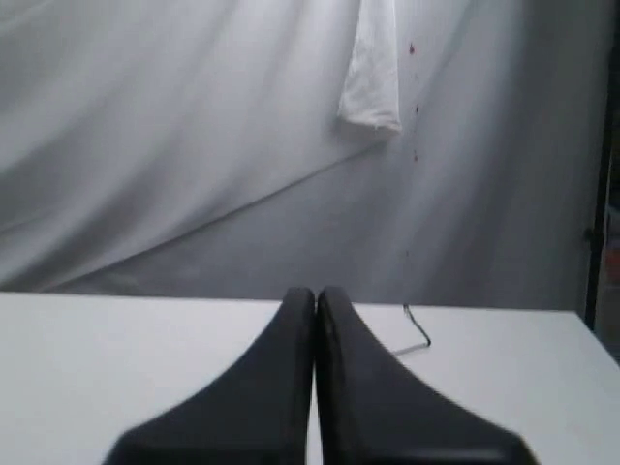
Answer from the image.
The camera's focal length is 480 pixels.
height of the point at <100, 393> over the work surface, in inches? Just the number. 0.0
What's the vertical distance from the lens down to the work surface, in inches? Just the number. 12.7
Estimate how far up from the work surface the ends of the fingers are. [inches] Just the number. 10.2
